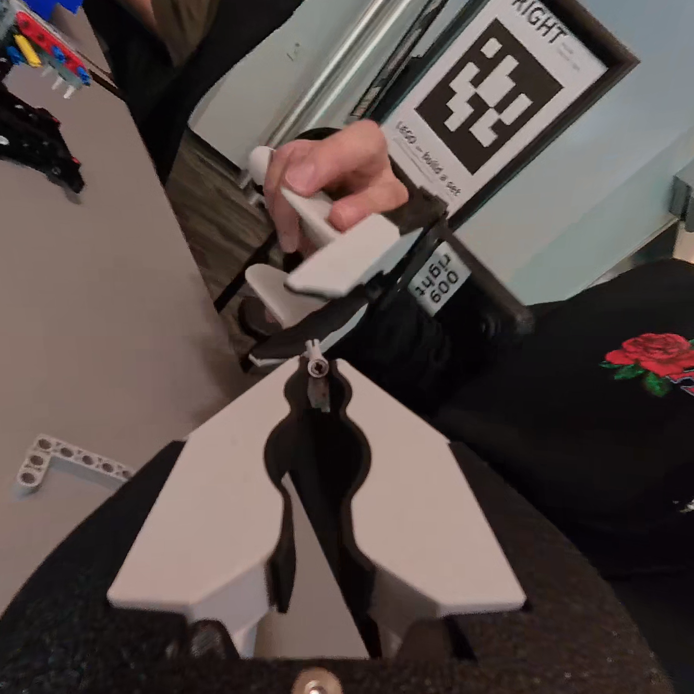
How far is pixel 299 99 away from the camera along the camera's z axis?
12.459 feet

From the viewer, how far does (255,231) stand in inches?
135.71

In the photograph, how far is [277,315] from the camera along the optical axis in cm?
21.4

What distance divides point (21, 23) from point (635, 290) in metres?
0.46

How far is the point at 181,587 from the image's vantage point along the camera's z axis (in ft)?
0.20

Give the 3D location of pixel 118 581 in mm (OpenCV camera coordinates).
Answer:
(-37, 37, 60)

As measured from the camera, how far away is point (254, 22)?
1121 millimetres

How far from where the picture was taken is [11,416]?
15.2 cm

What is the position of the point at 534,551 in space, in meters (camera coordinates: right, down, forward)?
(0.032, 0.036, 0.070)

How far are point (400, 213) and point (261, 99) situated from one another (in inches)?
165.65

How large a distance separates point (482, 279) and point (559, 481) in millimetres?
147

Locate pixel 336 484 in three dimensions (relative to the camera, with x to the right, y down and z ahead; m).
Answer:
(-0.009, 0.103, 0.300)

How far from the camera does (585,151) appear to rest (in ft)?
9.03

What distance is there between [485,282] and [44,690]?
0.27 metres

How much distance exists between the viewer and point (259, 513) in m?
0.07

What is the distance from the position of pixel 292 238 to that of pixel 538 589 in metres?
0.22

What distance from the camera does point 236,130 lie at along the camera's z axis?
390.5 centimetres
